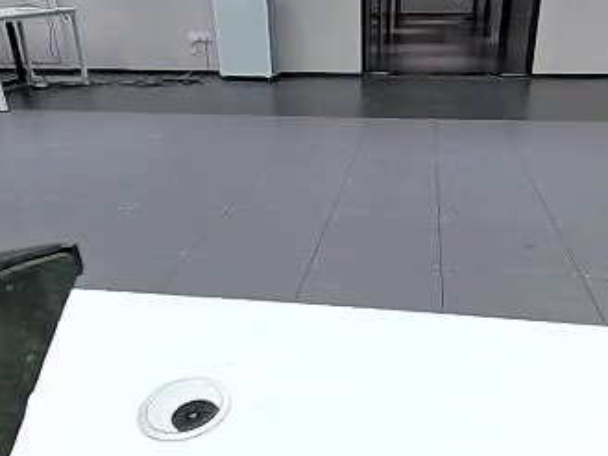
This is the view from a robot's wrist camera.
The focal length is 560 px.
Operator: Check whether the distance from the camera to the spot at pixel x=180, y=423 is below 10 cm.
Robot: no
Operator: Is the spot at pixel x=542, y=357 nearer to the camera than the spot at pixel x=12, y=412, or the other way round?
Robot: The closer one is the spot at pixel x=12, y=412.
Operator: Which one is deeper in the image, the spot at pixel x=250, y=427 or the spot at pixel x=228, y=359?
Robot: That's the spot at pixel x=228, y=359.
